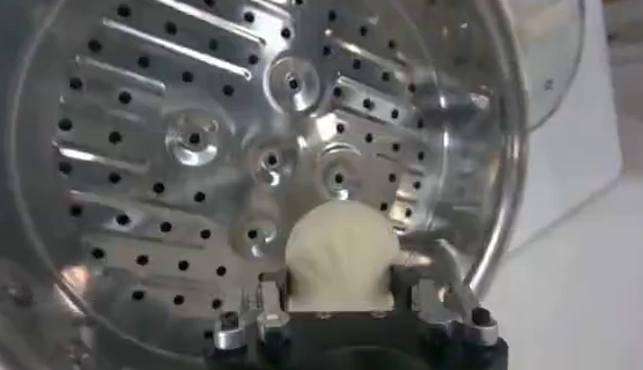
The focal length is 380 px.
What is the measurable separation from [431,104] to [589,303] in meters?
0.349

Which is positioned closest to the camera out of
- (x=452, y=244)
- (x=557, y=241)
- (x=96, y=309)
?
(x=96, y=309)

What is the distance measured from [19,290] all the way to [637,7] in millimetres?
1506

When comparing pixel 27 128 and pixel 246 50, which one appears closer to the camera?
pixel 27 128

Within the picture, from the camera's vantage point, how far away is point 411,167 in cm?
28.9

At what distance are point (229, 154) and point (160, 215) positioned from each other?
5.6cm

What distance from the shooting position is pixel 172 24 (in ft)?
0.718

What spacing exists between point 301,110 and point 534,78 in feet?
1.381

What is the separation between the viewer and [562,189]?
58.1cm

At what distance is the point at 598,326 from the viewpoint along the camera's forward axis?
0.414 metres

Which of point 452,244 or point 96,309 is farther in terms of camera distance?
point 452,244

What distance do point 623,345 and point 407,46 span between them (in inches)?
15.16

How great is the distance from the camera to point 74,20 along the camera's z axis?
0.193 meters

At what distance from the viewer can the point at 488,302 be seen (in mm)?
500

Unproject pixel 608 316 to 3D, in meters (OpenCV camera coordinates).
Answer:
(0.323, 0.147, 0.421)

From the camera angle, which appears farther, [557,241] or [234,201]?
[557,241]

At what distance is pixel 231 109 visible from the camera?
23.8cm

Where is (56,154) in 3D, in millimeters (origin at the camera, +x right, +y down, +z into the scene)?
(-141, -16, 204)

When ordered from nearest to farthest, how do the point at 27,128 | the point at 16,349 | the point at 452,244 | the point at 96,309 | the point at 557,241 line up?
the point at 16,349
the point at 27,128
the point at 96,309
the point at 452,244
the point at 557,241

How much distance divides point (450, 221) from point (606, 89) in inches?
20.01

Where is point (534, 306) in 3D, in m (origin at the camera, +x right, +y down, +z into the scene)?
(0.266, 0.152, 0.468)

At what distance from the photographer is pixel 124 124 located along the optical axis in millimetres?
216

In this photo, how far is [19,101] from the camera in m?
0.186
